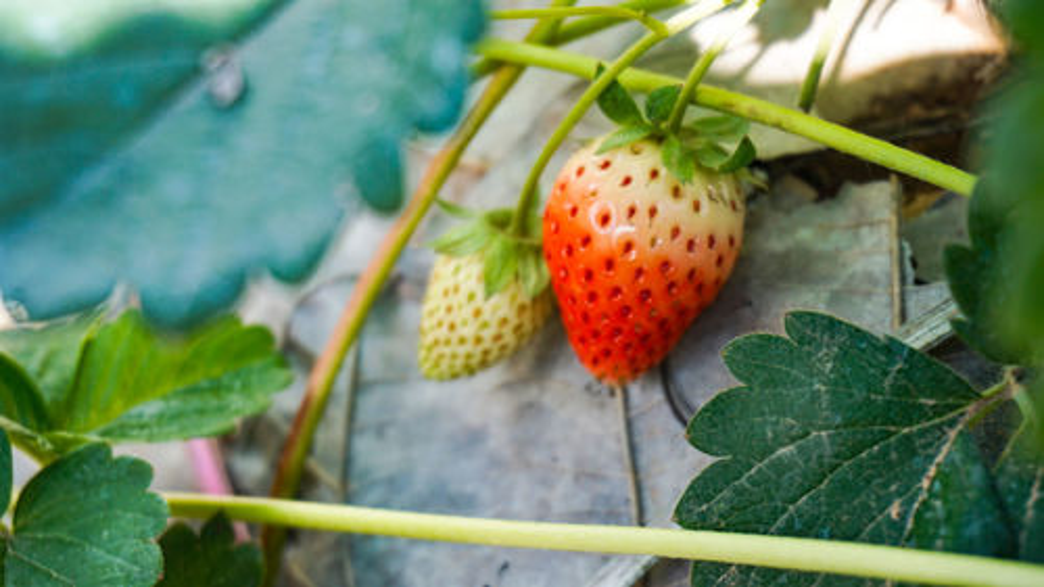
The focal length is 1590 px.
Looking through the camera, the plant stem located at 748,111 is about 22.5 centimeters away.
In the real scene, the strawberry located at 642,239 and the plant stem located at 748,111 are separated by 2.4 centimeters, point to point.
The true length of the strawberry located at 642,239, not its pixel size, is 4.3 centimeters.
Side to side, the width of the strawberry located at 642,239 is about 2.8 centimeters.
